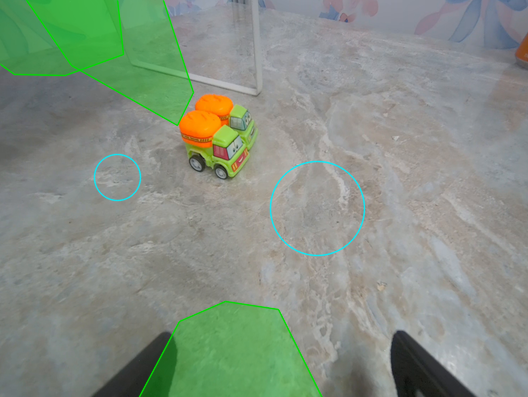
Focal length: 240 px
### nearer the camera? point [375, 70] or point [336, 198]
point [336, 198]

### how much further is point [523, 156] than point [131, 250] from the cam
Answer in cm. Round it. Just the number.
5

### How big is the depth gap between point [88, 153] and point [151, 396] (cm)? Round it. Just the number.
14

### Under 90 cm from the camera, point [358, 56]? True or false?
True.

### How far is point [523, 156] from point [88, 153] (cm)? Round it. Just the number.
40

